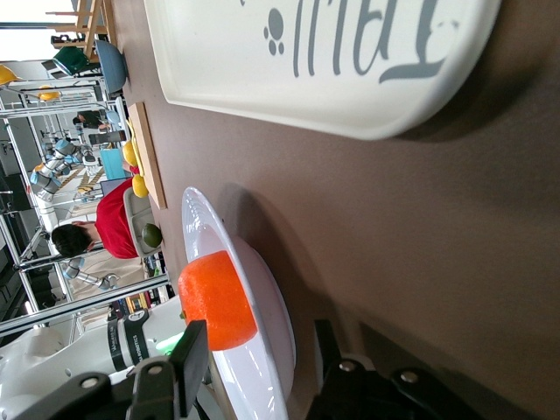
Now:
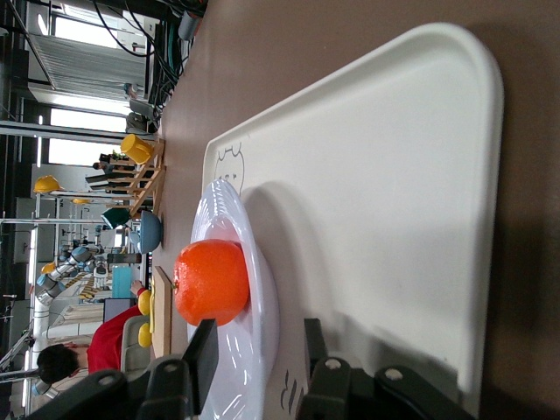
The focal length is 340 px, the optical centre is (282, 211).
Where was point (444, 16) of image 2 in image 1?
out of view
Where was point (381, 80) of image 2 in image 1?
out of view
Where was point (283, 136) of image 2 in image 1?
out of view
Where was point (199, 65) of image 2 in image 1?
out of view
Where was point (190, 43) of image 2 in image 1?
out of view
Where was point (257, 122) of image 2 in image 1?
out of view
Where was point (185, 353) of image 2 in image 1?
on the gripper
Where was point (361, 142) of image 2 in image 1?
out of view
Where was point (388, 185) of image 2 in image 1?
out of view
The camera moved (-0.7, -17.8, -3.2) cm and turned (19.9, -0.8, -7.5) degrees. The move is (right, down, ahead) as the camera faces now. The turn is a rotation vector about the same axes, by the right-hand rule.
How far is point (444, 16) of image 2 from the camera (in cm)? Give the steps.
Same point in image 1: out of view, so can't triangulate
Depth ~ 12.7 cm
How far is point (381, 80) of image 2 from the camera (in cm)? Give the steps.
Same point in image 1: out of view, so can't triangulate
Depth ~ 15.1 cm
